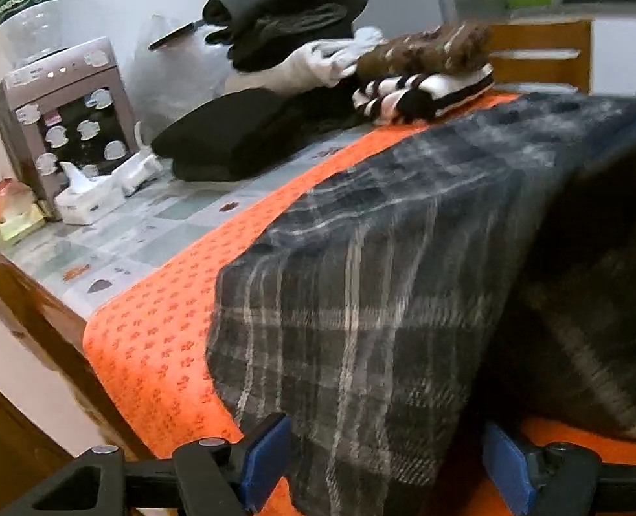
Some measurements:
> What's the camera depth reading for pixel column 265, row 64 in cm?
approx. 88.2 cm
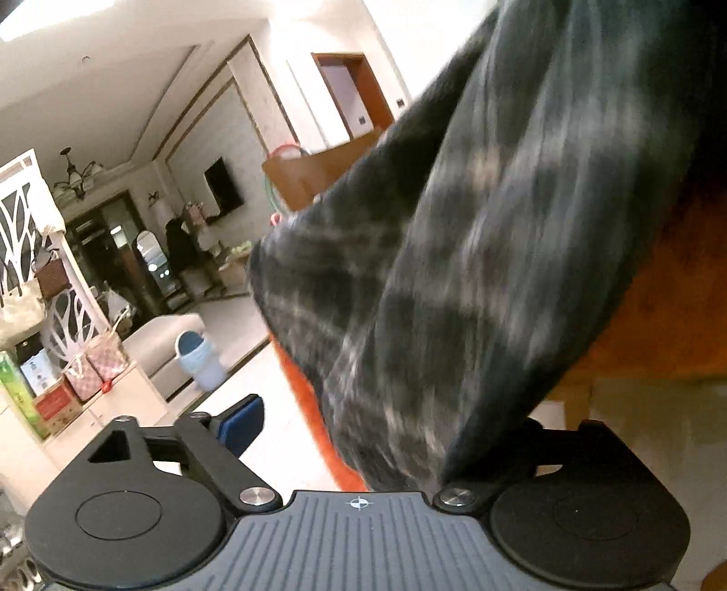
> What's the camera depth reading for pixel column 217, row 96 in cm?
approx. 300.1 cm
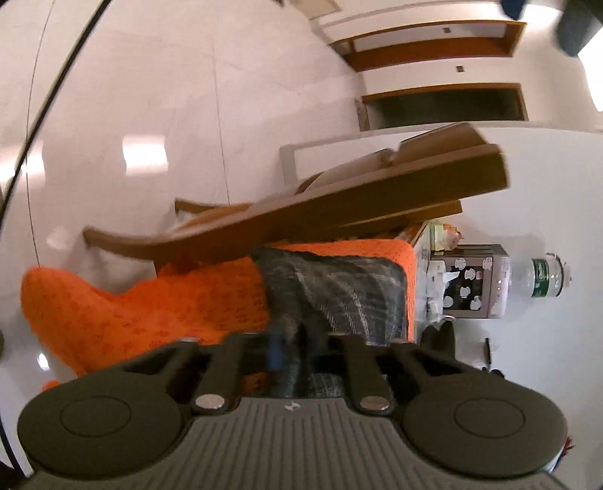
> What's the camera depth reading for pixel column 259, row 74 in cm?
approx. 133.8 cm
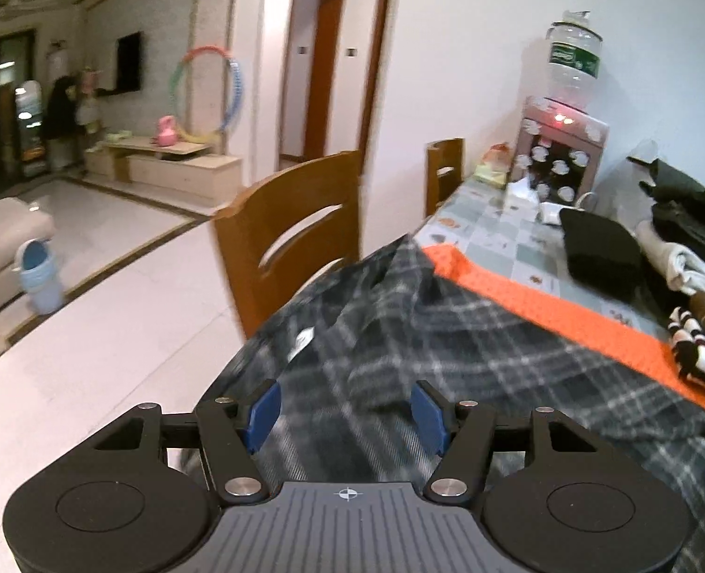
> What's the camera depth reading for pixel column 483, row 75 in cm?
approx. 105.1 cm
